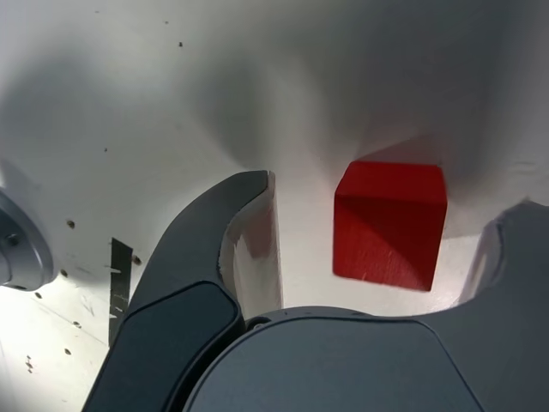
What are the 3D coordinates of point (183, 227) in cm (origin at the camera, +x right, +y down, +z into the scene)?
(-2.5, 0.6, 9.2)

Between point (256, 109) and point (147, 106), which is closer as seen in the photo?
point (256, 109)

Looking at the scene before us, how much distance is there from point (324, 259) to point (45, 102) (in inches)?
8.25

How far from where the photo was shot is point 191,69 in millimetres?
174

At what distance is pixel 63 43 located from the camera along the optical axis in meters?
0.196

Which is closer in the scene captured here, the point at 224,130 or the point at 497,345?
the point at 497,345

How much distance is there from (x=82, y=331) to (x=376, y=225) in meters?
0.343

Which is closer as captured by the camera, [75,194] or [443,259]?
[443,259]

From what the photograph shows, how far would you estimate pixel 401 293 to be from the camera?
0.186 m

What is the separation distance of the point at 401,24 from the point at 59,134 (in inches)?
8.77

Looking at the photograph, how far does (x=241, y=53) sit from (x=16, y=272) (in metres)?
0.282

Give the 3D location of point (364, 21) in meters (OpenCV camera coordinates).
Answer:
(0.038, -0.076, 0.137)

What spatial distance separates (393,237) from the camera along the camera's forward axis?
127 millimetres

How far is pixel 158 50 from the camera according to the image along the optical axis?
0.176 metres

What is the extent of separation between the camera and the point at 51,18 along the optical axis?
0.191 metres

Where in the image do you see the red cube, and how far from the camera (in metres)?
[391, 224], 0.126 metres

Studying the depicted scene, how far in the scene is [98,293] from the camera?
0.300 meters

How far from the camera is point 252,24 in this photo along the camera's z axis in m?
0.153
